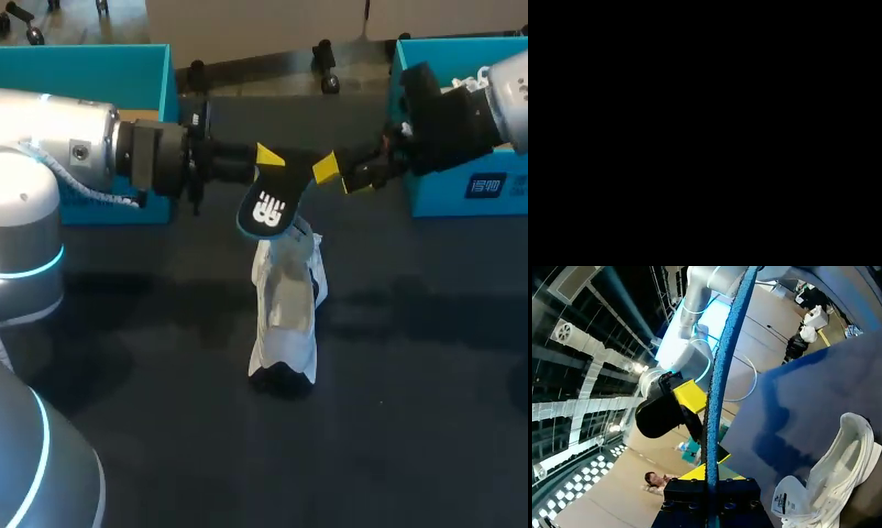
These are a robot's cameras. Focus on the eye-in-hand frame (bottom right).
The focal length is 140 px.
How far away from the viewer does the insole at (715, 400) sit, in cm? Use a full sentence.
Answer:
The range from the camera to the insole at (715, 400) is 6.9 cm.
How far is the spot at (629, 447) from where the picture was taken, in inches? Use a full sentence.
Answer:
Seen from the camera, the spot at (629, 447) lies at a depth of 95.3 in.
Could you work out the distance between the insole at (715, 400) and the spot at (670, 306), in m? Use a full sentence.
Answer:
The distance separating the insole at (715, 400) and the spot at (670, 306) is roughly 6.763 m.
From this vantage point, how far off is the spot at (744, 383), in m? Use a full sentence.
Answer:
The camera is separated from the spot at (744, 383) by 2.202 m.
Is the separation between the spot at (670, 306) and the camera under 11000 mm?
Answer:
yes
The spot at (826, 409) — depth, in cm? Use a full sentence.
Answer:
The camera sees the spot at (826, 409) at a depth of 28.6 cm.
